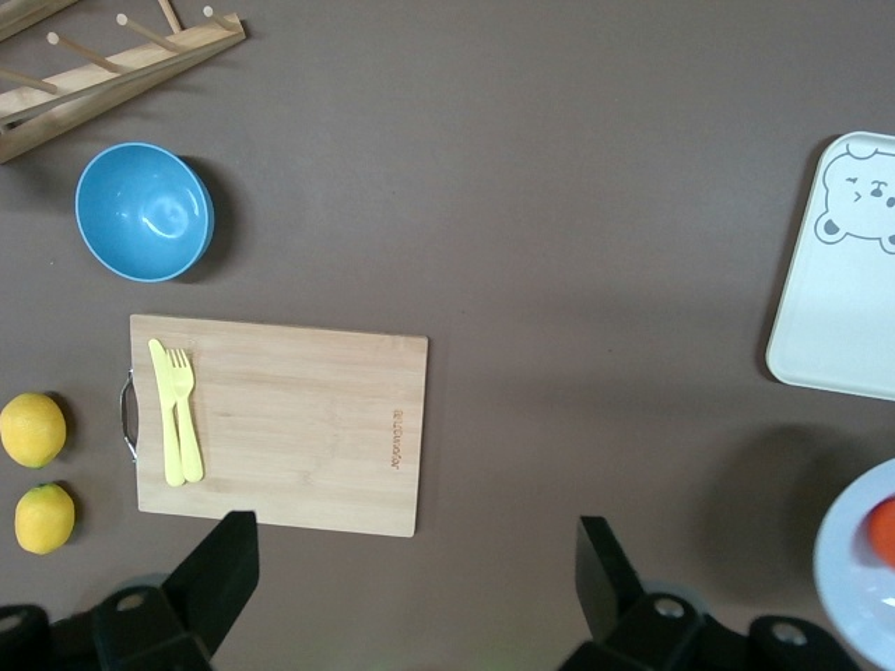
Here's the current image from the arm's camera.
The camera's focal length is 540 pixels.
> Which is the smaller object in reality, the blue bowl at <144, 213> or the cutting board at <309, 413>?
The blue bowl
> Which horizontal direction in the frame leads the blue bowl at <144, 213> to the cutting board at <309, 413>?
Right
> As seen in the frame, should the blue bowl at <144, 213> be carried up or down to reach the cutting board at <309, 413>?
Down
